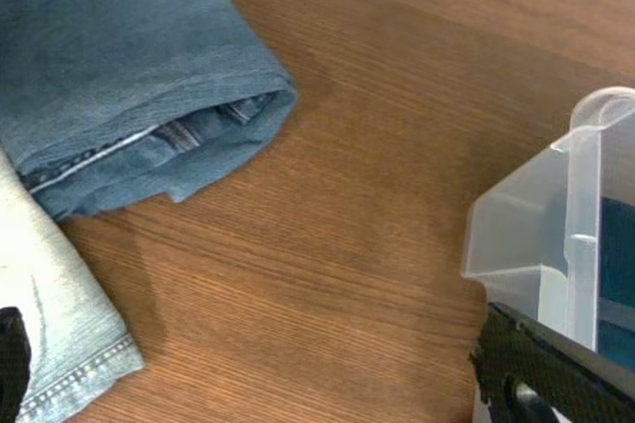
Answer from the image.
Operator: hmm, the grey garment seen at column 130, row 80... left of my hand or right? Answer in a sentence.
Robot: Horizontally, the grey garment seen at column 130, row 80 is offset from the gripper to the left.
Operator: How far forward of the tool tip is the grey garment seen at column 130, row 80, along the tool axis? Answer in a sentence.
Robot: The grey garment seen at column 130, row 80 lies ahead of the gripper tips, along the gripper axis, by 21.7 centimeters.
